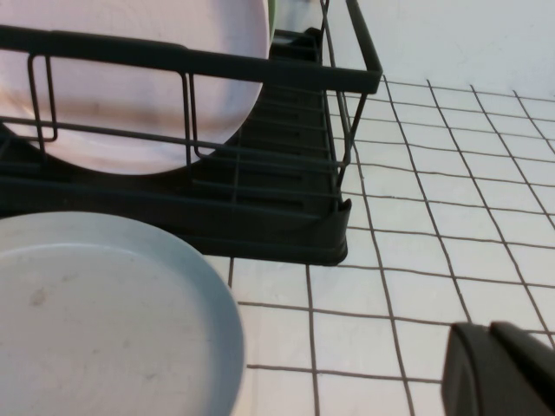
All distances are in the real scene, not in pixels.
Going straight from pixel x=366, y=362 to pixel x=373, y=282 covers 6cm.
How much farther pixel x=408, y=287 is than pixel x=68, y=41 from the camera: 9cm.
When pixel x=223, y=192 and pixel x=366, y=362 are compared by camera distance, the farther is pixel x=223, y=192.
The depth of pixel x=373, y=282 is 34cm.
